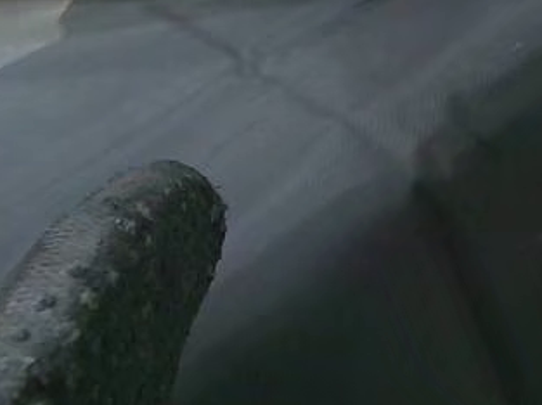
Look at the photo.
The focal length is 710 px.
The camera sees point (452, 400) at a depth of 187 millimeters.
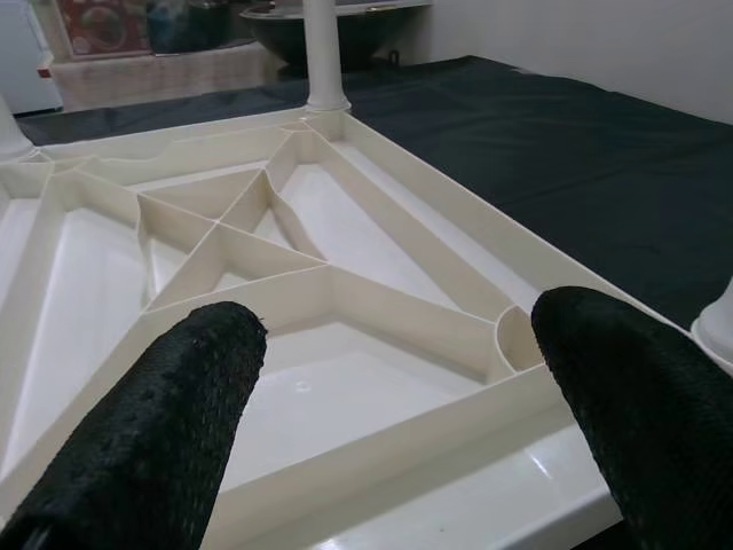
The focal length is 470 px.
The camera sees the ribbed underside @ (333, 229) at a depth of 334 millimeters.
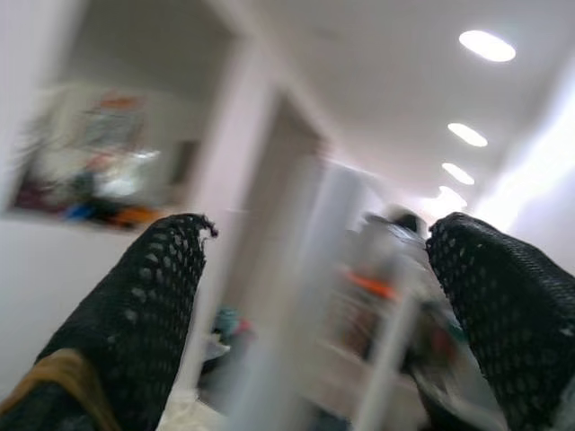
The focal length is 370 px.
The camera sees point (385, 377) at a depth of 918 millimeters.
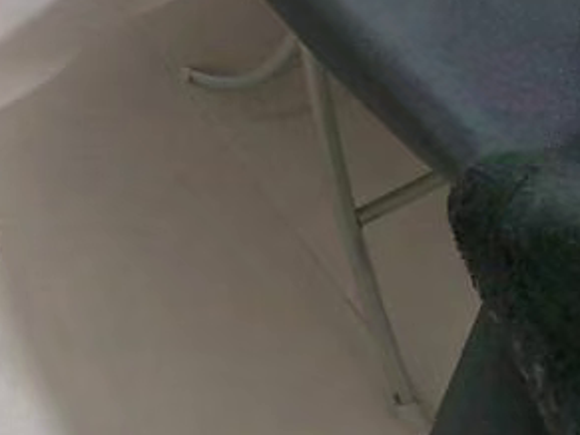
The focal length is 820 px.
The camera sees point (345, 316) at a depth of 928 millimeters.
